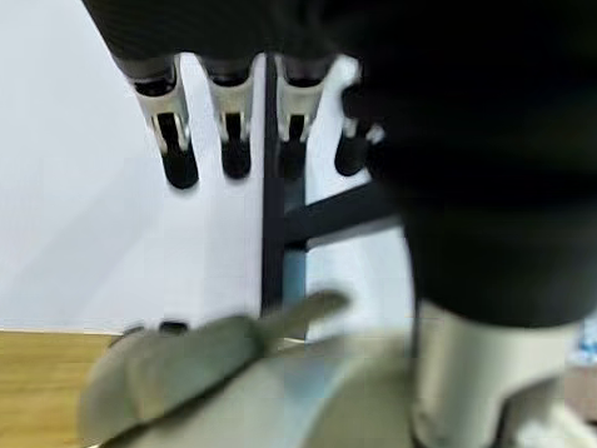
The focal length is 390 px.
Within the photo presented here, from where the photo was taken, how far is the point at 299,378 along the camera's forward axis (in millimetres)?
84

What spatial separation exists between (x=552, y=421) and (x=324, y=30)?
81mm

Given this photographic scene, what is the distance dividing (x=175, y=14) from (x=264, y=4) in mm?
18

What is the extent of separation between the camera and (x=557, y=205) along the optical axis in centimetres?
4.6

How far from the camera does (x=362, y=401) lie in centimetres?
7.7

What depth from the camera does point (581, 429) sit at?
0.316ft

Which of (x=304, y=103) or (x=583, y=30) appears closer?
(x=583, y=30)

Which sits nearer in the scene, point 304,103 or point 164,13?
point 164,13

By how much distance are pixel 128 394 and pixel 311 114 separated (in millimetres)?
103

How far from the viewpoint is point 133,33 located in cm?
8.0

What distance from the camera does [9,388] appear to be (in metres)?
0.128

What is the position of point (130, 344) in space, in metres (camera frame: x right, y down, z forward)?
(-0.045, 0.032, 0.102)

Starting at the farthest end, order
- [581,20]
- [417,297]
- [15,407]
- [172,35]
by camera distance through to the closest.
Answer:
1. [15,407]
2. [172,35]
3. [417,297]
4. [581,20]

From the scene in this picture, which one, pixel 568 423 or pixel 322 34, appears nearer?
pixel 322 34

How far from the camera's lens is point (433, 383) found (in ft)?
0.197

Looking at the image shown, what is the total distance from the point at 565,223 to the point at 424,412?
3.9cm

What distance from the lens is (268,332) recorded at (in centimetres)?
7.6

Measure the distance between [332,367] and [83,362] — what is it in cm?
10.5

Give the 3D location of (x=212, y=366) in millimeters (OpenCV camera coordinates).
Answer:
(-21, 34, 92)

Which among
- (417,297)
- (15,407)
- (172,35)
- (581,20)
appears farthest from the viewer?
(15,407)

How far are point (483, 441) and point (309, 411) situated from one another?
0.104ft

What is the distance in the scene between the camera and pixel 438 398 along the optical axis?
2.39 inches

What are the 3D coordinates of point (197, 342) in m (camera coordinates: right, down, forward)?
(-0.025, 0.029, 0.095)
